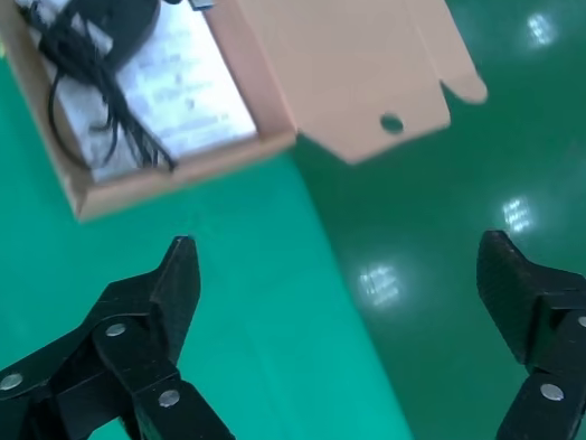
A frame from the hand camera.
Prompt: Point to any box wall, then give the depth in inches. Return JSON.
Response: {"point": [166, 176], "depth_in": 14.5}

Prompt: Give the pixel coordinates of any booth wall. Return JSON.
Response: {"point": null}

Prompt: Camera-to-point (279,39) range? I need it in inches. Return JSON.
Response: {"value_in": 16.5}

